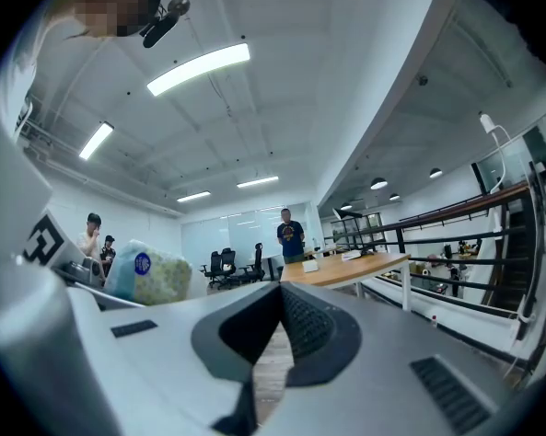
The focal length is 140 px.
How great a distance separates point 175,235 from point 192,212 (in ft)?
4.102

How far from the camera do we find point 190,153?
344.9cm

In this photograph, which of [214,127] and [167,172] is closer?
[214,127]

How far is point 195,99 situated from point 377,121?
3.112 meters

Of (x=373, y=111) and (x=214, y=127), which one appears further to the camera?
(x=214, y=127)

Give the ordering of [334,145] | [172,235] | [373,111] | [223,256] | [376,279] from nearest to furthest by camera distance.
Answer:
[373,111]
[376,279]
[334,145]
[223,256]
[172,235]

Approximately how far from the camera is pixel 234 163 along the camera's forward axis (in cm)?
429.3

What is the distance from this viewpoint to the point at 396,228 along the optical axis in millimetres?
1302

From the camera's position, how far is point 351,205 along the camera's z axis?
623.0 cm

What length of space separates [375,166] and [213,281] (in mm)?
7385

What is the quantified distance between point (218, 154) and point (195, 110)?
159.2 centimetres

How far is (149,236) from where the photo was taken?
4.029 m

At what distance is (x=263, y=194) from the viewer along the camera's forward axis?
512.8 centimetres

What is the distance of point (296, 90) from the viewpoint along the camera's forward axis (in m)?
2.192

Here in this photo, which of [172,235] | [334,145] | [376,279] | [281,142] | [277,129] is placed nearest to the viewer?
[376,279]

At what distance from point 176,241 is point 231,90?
5.734 m

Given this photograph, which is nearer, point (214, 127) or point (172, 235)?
point (214, 127)

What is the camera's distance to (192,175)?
176.24 inches

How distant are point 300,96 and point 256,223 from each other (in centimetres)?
405.1

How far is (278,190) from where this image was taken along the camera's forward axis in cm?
506.5

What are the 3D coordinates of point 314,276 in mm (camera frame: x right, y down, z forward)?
(313, 447, 993)

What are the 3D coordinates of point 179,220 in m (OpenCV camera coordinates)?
(-4.166, 0.125, 5.536)

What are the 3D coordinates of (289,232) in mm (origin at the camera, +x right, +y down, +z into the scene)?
(303, 263, 2528)
